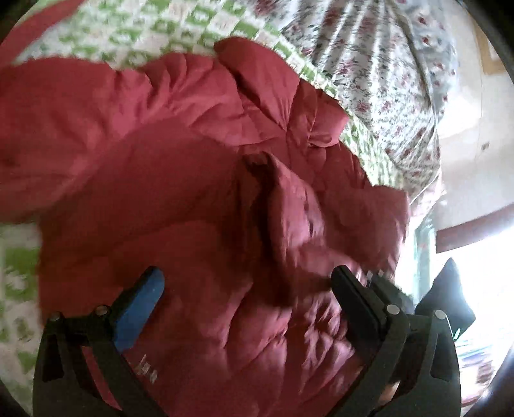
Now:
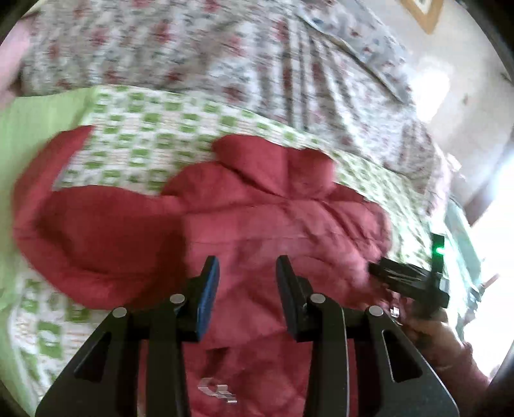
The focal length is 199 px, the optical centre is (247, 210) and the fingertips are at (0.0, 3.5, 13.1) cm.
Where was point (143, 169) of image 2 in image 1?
[125, 49]
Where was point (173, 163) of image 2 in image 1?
[163, 49]
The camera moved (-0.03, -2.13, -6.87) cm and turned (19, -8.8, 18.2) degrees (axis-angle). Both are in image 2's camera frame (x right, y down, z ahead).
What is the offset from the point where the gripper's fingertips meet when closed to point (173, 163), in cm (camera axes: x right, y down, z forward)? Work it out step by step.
In image 1: (163, 49)
Lens distortion: too large to triangulate
Depth ≈ 32.4 cm
Right of the camera ≈ -12.9 cm
Down from the camera ≈ -8.2 cm
From the fingertips = (right, down, depth) - fingertips = (-12.9, -8.2, 32.4) - (0.0, 3.5, 13.1) = (-12.9, -11.7, 19.3) cm
Between the fingers? no
